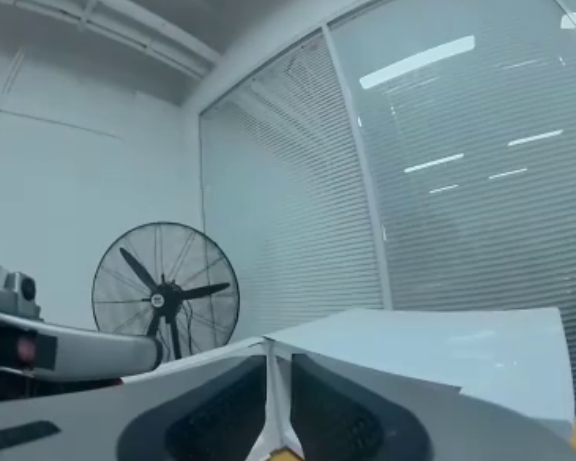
<question>Give me the range from the camera to point [114, 275]. Use centimeters. Answer in a sentence.</question>
<answer>It's about 102.4 cm away.</answer>
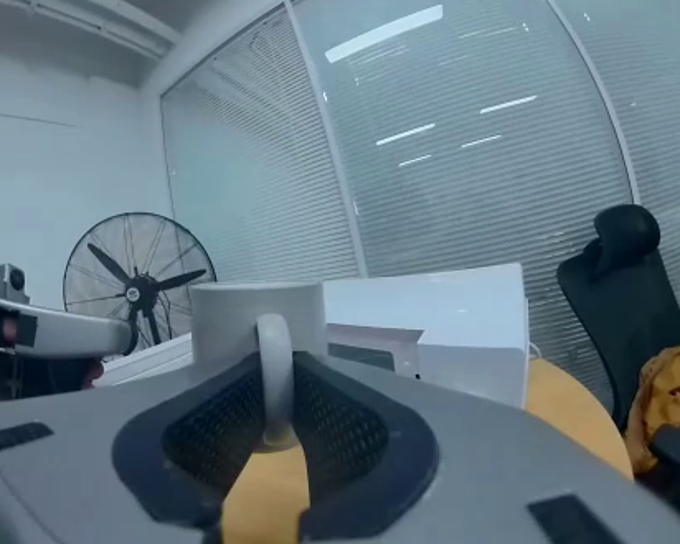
<question>Give me the range from the camera to point [236, 38]. Use centimeters. Answer in a sentence.</question>
<answer>It's about 95.1 cm away.</answer>
